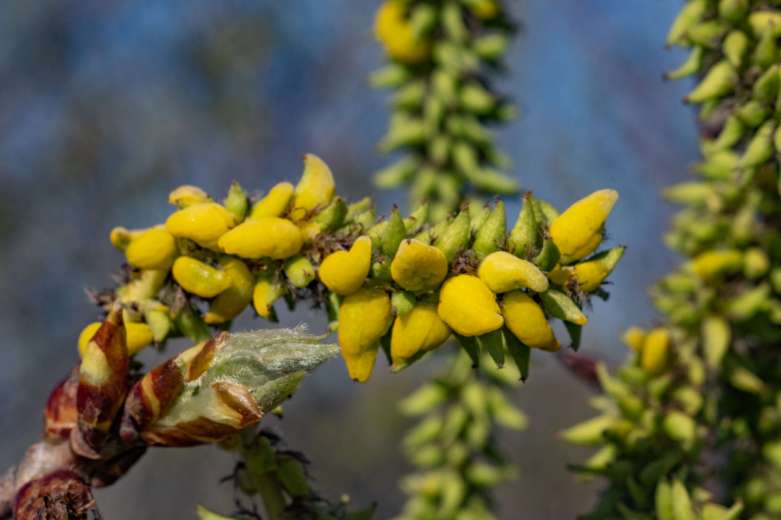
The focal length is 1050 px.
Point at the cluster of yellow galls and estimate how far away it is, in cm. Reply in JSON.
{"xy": [356, 271], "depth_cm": 7.1}
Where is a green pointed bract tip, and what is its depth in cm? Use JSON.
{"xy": [265, 363], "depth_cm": 6.6}
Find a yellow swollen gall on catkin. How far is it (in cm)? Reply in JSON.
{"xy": [363, 329], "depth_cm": 7.2}
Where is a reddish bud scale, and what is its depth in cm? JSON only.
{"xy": [102, 381], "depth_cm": 7.1}
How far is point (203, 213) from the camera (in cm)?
7.4
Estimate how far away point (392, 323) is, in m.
0.073
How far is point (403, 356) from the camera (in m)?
0.072
